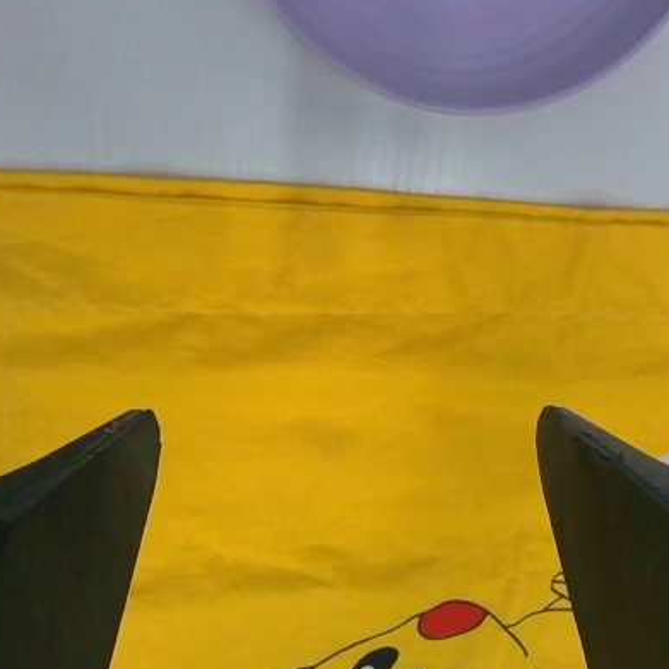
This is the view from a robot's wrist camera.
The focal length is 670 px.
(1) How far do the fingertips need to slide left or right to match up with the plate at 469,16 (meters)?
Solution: right by 0.046
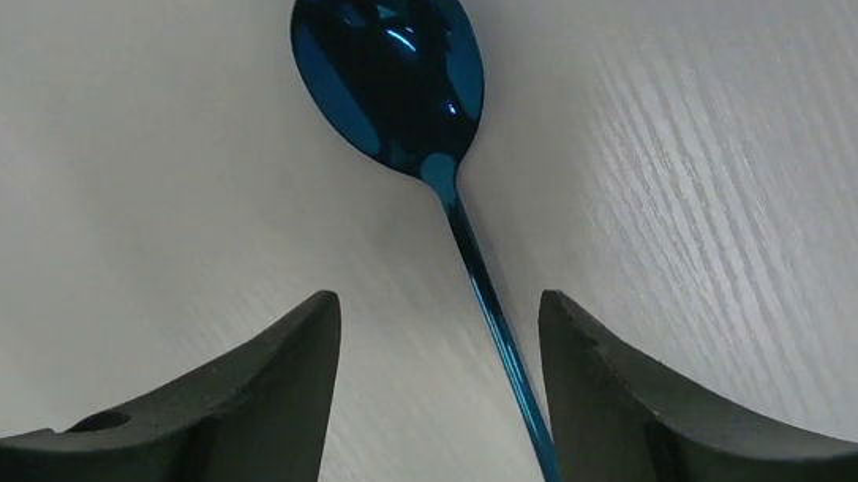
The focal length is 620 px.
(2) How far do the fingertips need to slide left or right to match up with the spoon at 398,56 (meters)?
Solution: left by 0.009
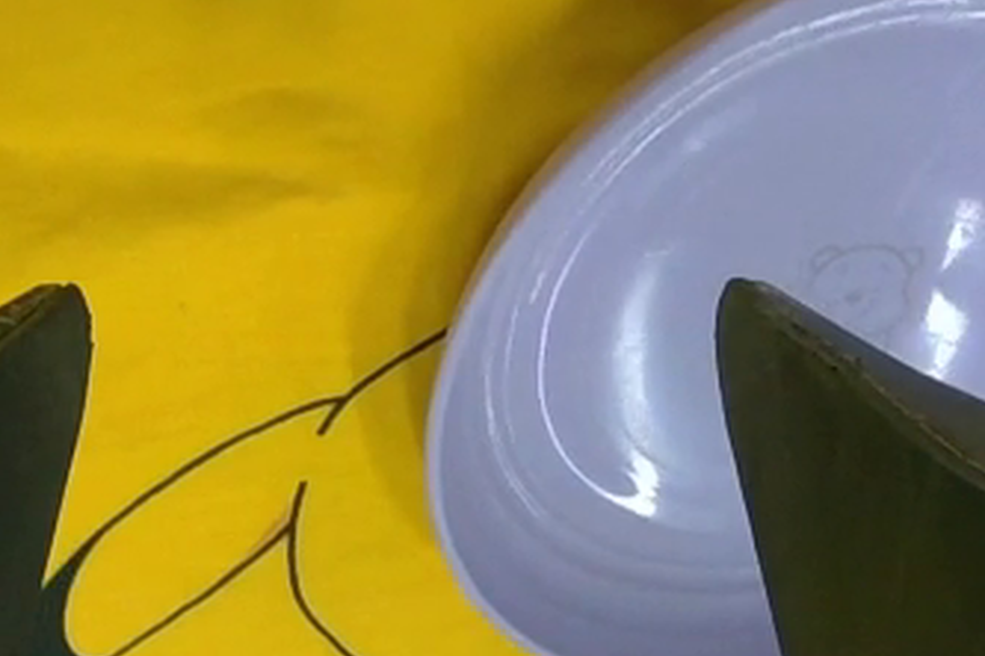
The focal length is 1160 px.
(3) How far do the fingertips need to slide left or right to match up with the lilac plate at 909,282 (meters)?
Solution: right by 0.113
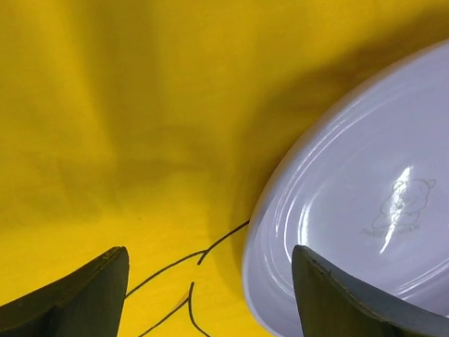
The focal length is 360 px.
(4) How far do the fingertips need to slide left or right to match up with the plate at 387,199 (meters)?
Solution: right by 0.097
